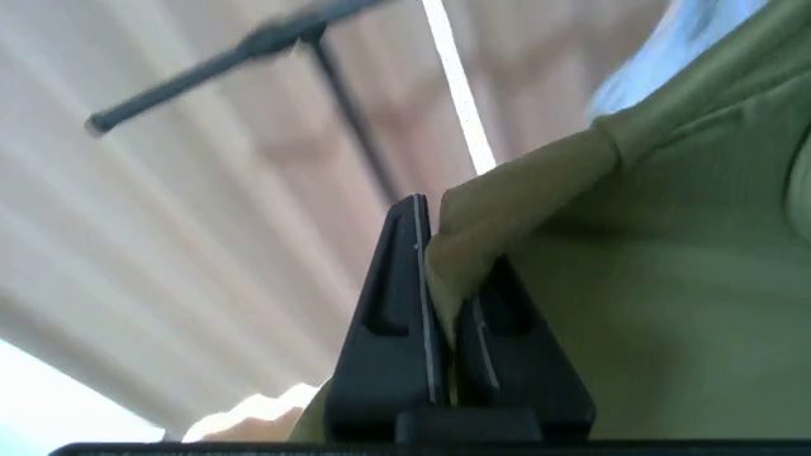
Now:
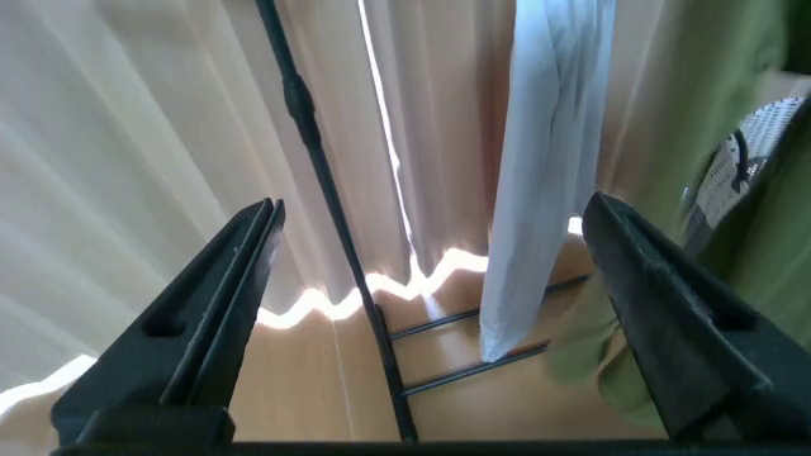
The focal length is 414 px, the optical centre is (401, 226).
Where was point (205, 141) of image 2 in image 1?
[337, 241]
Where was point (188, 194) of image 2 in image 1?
[324, 282]
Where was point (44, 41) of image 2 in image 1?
[225, 181]
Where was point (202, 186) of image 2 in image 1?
[335, 276]
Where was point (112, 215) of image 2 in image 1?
[267, 298]
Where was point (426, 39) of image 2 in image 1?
[533, 143]
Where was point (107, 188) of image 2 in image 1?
[264, 278]
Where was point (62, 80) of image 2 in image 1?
[235, 205]
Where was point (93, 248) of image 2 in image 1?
[254, 322]
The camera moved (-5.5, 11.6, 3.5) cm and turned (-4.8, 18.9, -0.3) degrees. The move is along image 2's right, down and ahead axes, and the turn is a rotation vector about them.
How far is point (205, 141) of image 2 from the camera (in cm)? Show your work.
Match in image 1: (337, 241)
Lens distortion: small
Without the rotation = (337, 241) rotated by (4.8, -18.9, 0.3) degrees = (184, 205)
Parallax in y = 205 - 141 = 64 px
Pixels from centre = 205 - 226 = -21 px
Depth = (focal length * move down - pixels from centre * move ahead) / parallax = (414 * 11.6 - (-21) * 3.5) / 64 = (4802.4 - (-73.5)) / 64 = 4875.9 / 64 = 76.2 cm
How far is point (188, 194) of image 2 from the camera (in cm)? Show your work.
Match in image 1: (324, 282)
Lens distortion: small
Without the rotation = (324, 282) rotated by (4.8, -18.9, 0.3) degrees = (168, 251)
Parallax in y = 251 - 194 = 57 px
Pixels from centre = 251 - 226 = 25 px
Depth = (focal length * move down - pixels from centre * move ahead) / parallax = (414 * 11.6 - 25 * 3.5) / 57 = (4802.4 - 87.5) / 57 = 4714.9 / 57 = 82.7 cm
